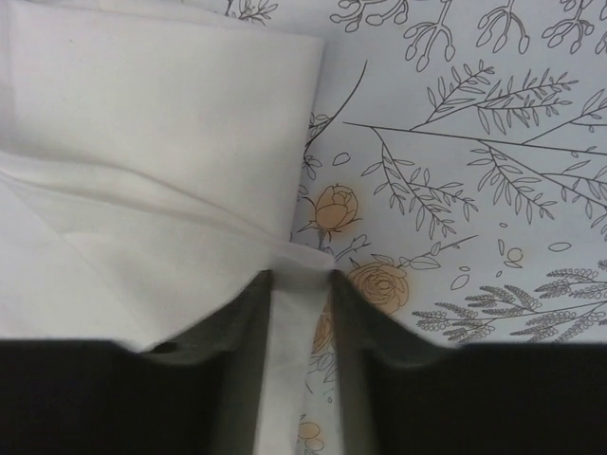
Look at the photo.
Along the viewing direction, how far away is pixel column 159, row 189? I need it in metres. Format: JSON

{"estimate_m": 0.147}

how far away is pixel column 389, row 63 from the camera in this shot
I need it in metres. Format: JSON

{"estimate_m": 0.128}

How far is pixel column 327, row 281 from where the picture was taken? I need it in metres. Format: JSON

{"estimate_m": 0.157}

